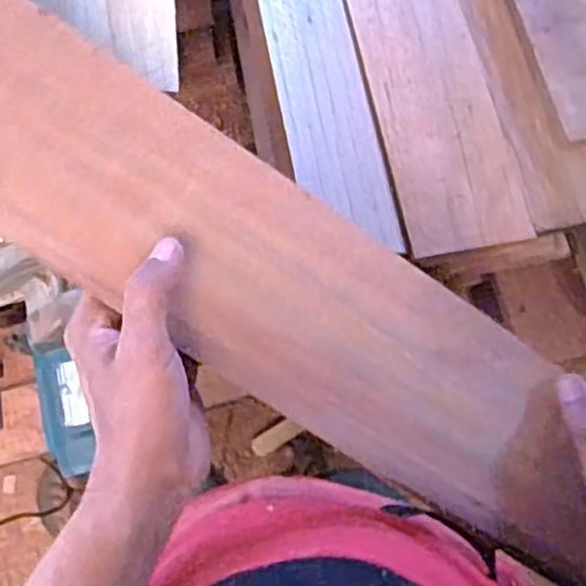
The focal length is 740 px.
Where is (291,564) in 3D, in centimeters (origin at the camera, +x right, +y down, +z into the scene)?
(-0.3, 13.1, 39.8)

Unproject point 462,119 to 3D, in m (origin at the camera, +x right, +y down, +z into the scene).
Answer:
(0.151, -0.160, 0.663)

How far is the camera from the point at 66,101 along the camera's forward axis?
14.41 inches

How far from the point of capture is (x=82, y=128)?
0.371 meters

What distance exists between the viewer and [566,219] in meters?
0.650

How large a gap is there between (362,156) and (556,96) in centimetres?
17.7

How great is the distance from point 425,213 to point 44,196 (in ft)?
1.216

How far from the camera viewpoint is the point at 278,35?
617 mm

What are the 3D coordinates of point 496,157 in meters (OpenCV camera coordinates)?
(0.177, -0.124, 0.655)

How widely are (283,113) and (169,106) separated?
0.738 feet

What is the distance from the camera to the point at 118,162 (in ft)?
1.247

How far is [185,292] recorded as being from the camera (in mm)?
401

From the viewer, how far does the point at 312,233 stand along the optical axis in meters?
0.420

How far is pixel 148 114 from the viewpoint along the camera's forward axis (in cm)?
38.1

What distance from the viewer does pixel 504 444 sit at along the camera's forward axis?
0.470 metres

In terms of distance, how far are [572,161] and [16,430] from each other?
599mm
